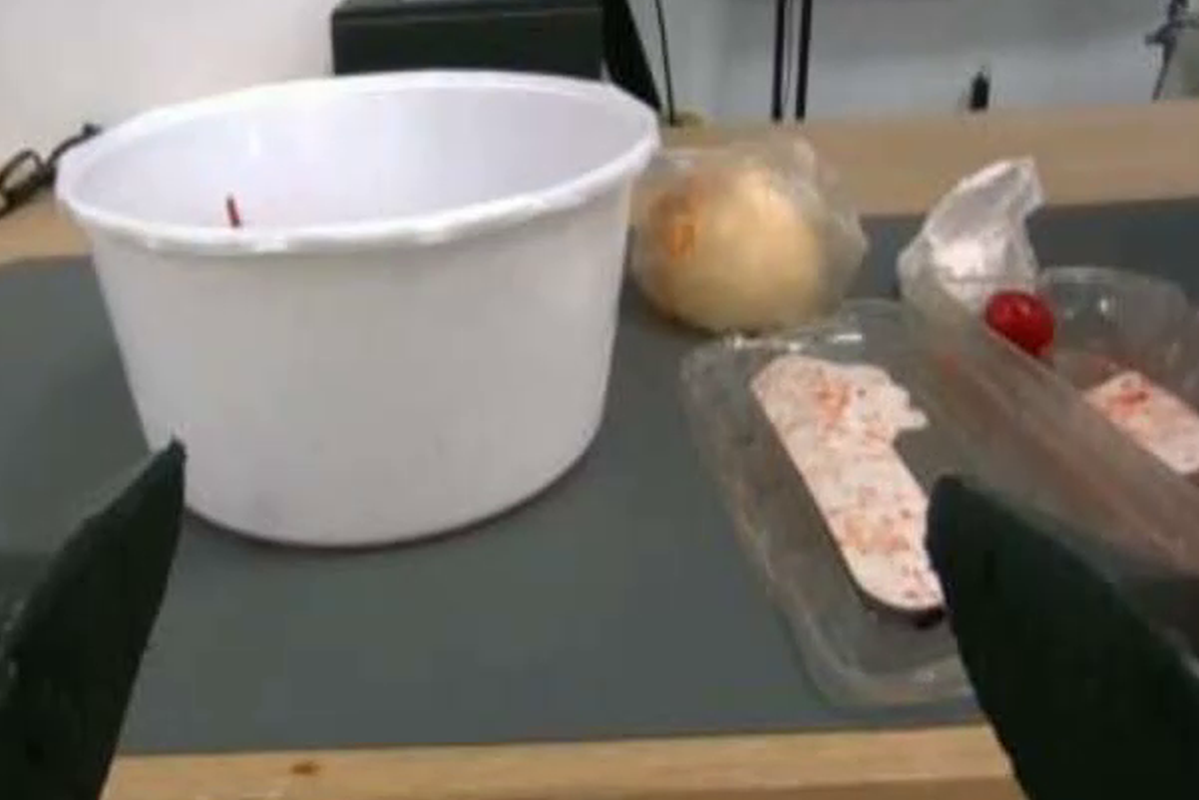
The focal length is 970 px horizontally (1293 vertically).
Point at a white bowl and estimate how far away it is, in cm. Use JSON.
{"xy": [376, 360], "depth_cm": 31.0}
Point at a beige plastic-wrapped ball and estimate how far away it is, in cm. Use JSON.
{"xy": [729, 260], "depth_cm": 45.3}
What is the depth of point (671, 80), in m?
2.892
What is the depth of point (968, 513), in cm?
11.3
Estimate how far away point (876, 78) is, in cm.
290.4
